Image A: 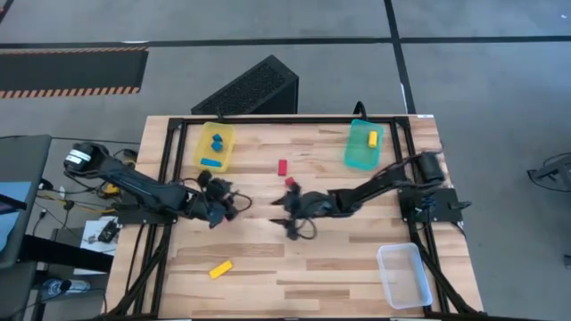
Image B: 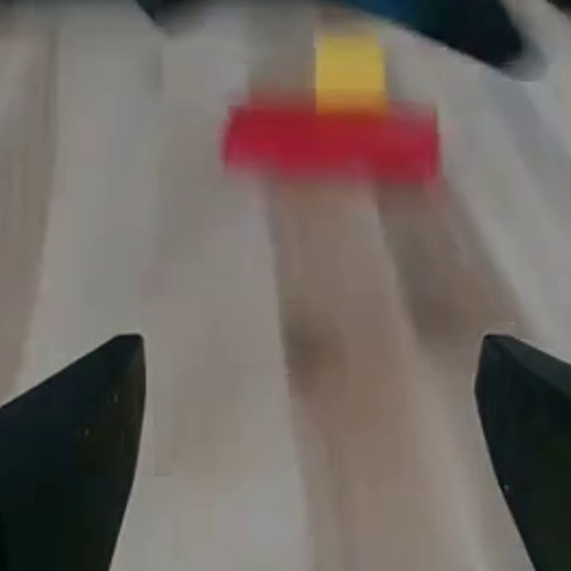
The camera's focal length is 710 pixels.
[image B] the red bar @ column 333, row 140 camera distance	0.292 m.
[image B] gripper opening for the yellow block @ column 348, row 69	0.031 m.
